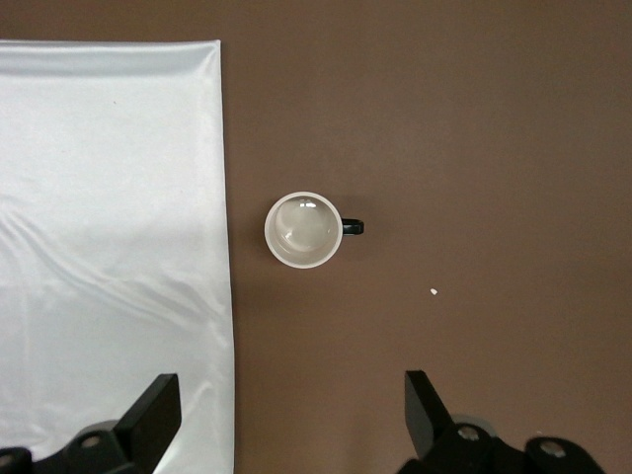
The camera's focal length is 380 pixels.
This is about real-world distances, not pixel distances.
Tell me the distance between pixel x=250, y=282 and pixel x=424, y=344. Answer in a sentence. The vector from pixel x=250, y=282 to pixel x=424, y=344 has a length of 0.279 m.
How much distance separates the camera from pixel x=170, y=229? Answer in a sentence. Seen from the camera, pixel x=170, y=229 lies at a depth of 0.548 m.
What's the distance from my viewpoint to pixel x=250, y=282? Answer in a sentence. From where the picture was taken, pixel x=250, y=282 is about 0.563 m away.
